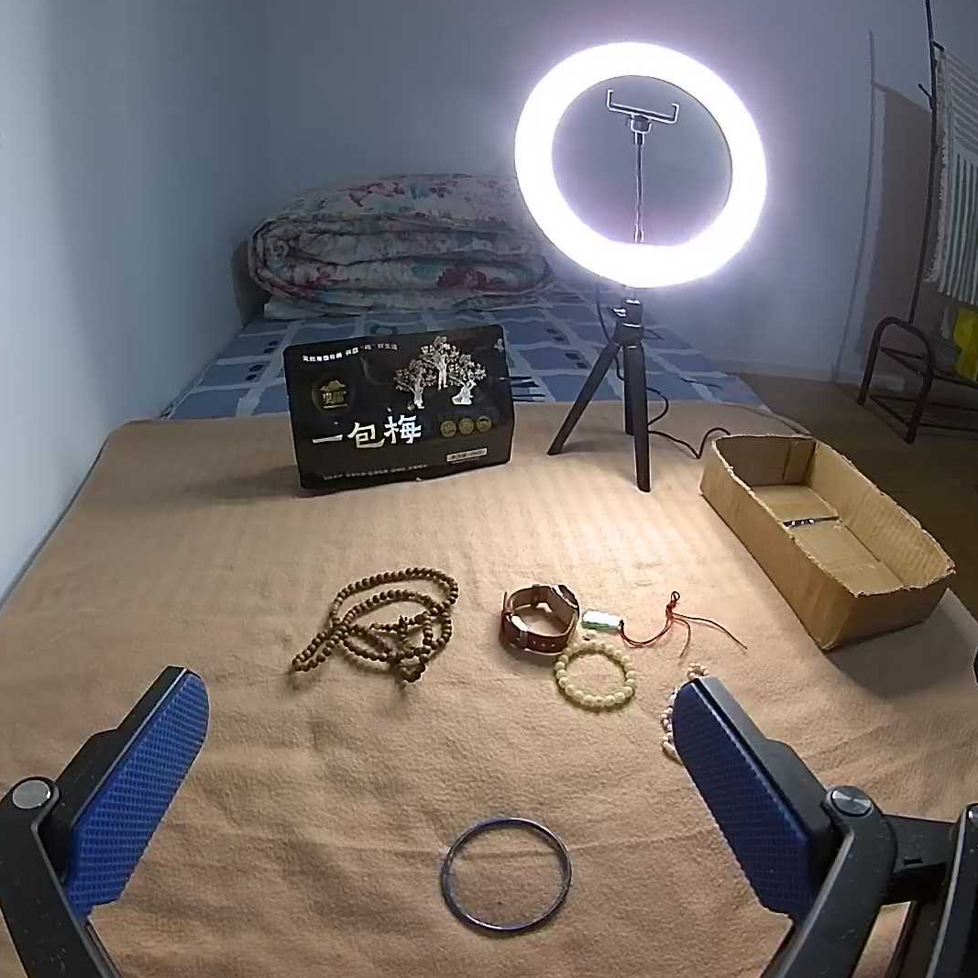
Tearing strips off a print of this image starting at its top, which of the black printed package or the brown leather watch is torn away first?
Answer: the black printed package
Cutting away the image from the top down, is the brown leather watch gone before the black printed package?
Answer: no
